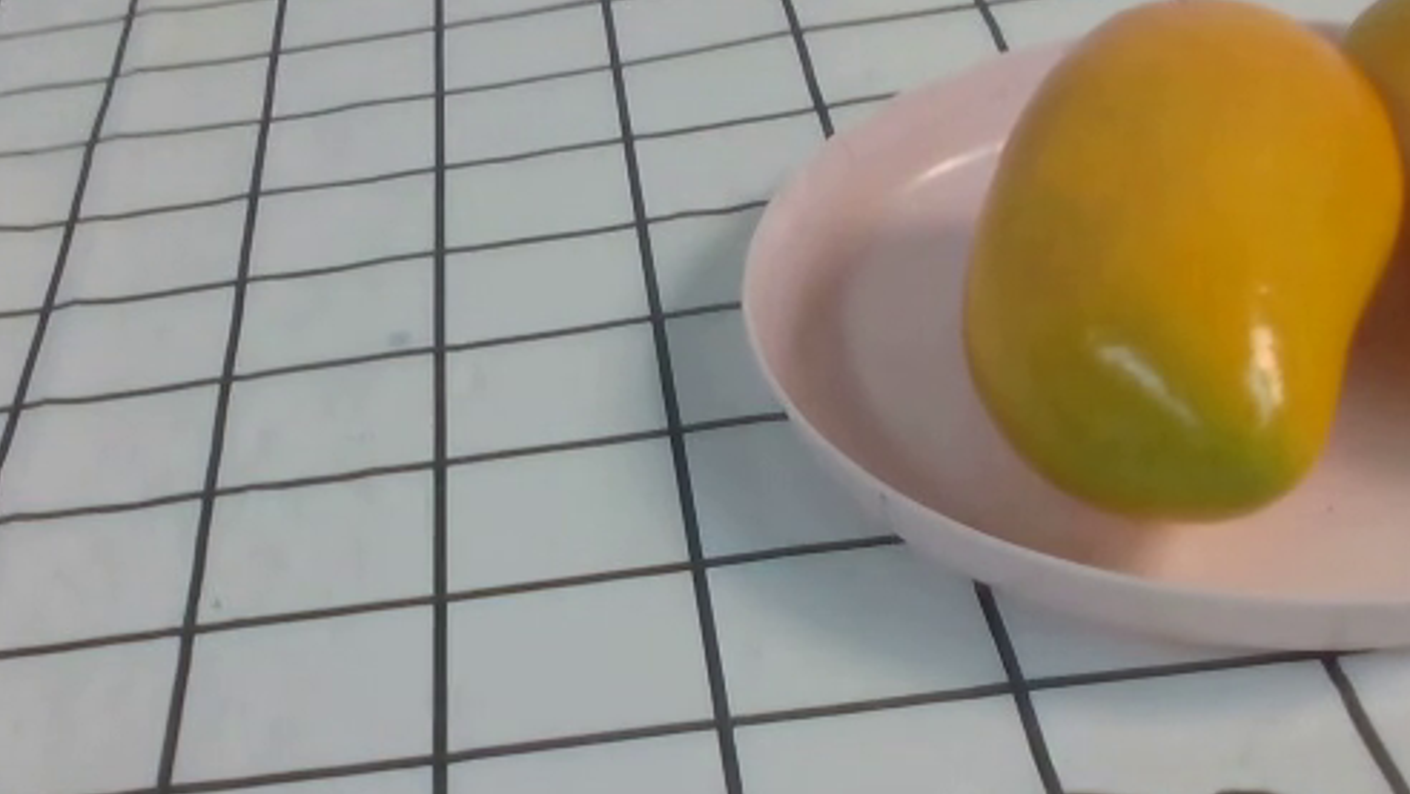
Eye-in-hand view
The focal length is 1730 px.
How wide is the fruit located at column 1187, row 227, so I know how far to open the claw? 60 mm
Distance of the pink plate located at column 864, row 242 from the lens? 368 mm
